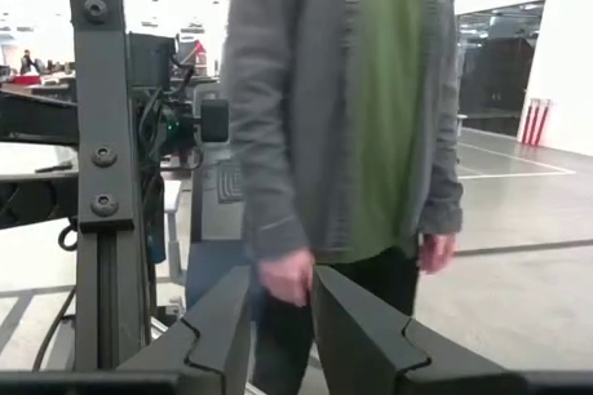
**Question:** What's the range from the camera to the metal post seen at (106, 169) in centimetres? Answer in a sentence.
**Answer:** I'd estimate 15.7 centimeters.

**Question:** Which side would I find the metal post seen at (106, 169) on relative to my fingers, left or right? Tell me briefly.
**Answer:** left

**Question:** Looking at this wrist-camera photo, should the end effector go up or down to be pointed right at the metal post seen at (106, 169)? Tell me briefly.
**Answer:** Up from the camera's view.

